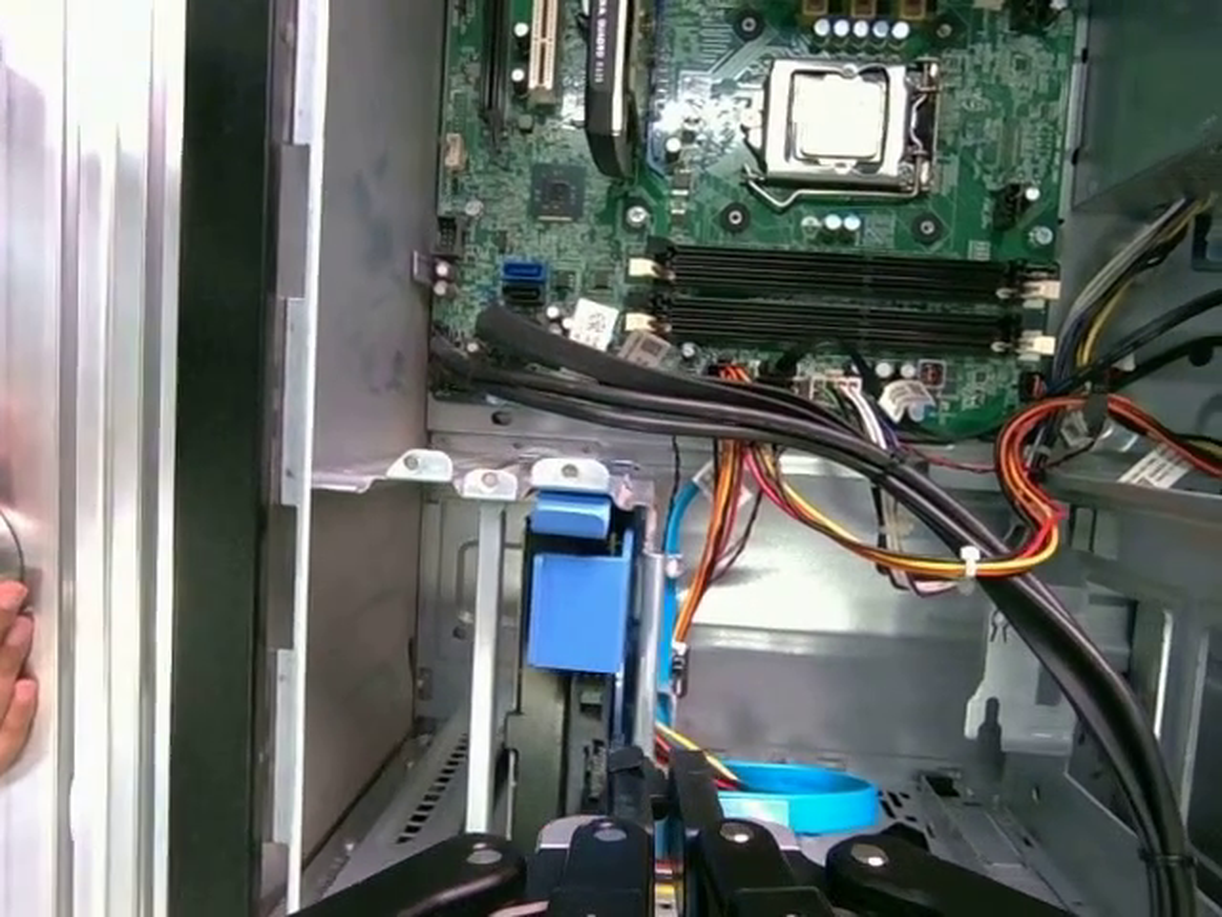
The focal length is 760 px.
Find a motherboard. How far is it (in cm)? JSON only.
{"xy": [804, 191], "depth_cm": 29.7}
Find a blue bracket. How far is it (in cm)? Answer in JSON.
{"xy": [579, 591], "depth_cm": 17.1}
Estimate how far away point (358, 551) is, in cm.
26.0
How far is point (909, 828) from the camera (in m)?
0.289
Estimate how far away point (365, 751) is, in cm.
26.1
